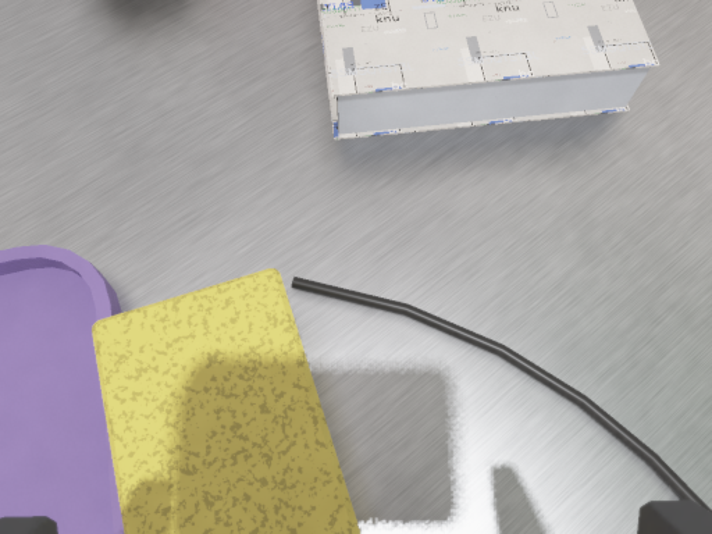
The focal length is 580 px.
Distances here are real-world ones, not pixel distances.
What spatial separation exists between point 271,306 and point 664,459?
0.489ft

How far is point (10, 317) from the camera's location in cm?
22.7

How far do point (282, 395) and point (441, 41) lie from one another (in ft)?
0.536

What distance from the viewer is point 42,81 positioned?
27.8 cm

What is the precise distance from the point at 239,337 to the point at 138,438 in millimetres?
42

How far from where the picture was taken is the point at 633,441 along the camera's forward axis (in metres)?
0.206

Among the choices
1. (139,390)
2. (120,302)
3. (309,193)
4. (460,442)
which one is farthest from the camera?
(309,193)

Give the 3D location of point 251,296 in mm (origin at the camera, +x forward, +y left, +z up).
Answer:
(191, 34, -10)

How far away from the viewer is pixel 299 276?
0.237 m

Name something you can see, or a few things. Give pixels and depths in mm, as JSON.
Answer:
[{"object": "sponge", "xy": [219, 416], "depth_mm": 175}]

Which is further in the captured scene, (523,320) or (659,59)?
(659,59)

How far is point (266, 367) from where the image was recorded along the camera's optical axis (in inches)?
7.14

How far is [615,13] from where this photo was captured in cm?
25.5

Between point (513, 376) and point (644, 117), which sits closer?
point (513, 376)

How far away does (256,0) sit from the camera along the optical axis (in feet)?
0.981

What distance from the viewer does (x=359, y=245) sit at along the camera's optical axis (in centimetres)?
24.3

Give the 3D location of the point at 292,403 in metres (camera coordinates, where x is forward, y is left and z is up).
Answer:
(0.177, 0.019, -0.041)

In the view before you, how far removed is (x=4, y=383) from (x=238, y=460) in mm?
107
